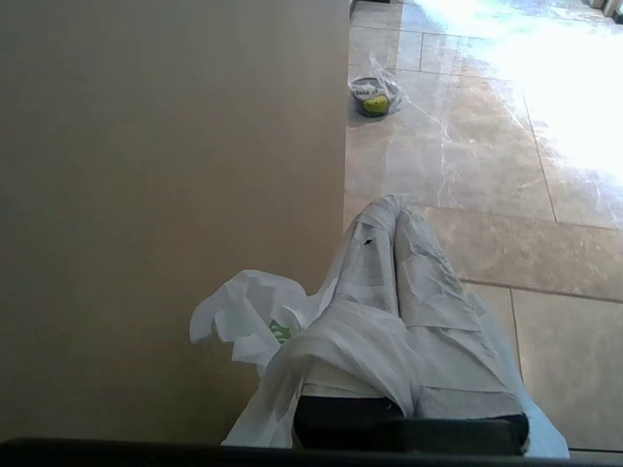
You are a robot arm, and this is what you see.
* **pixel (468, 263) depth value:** 100.5 centimetres
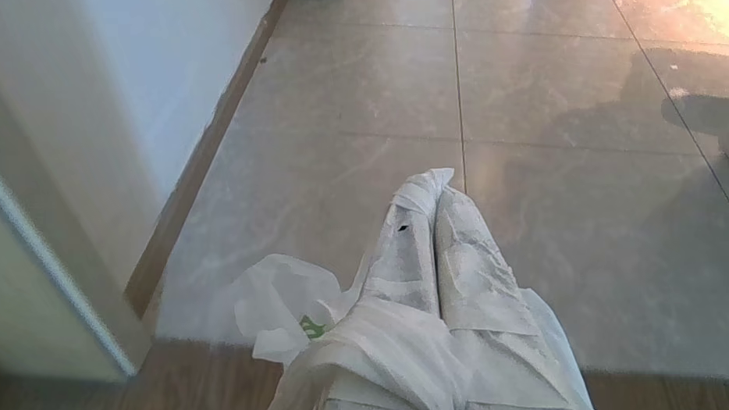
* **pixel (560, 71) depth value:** 153.0 centimetres
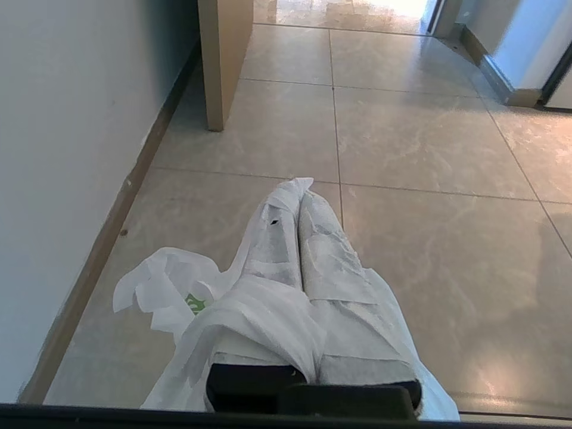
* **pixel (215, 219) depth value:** 106.0 centimetres
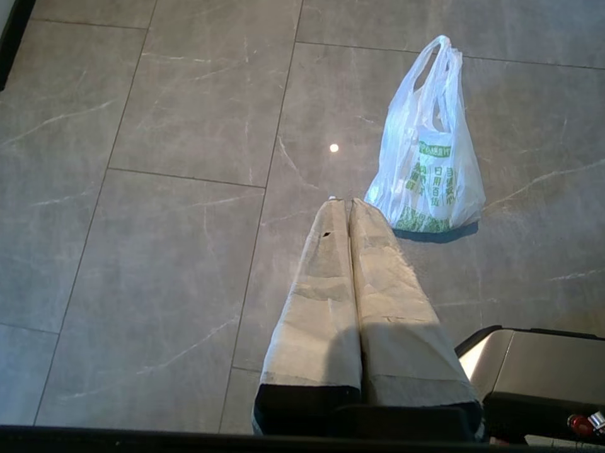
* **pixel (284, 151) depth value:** 99.0 centimetres
